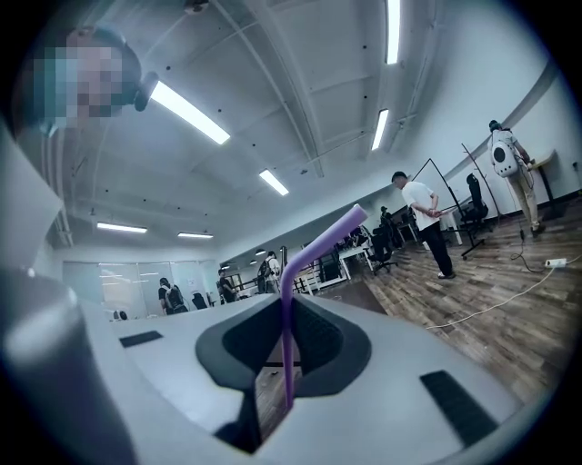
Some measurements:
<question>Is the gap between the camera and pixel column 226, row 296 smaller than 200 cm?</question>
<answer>No</answer>
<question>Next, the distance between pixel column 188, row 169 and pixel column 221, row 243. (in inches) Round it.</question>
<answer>~155 in</answer>
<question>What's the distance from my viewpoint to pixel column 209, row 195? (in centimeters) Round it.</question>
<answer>~375 cm</answer>
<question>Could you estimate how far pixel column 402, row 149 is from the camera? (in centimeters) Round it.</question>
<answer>~333 cm</answer>
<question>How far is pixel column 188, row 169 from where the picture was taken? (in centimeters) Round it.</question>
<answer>~258 cm</answer>
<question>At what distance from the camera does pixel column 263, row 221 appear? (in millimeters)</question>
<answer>~5194 mm</answer>
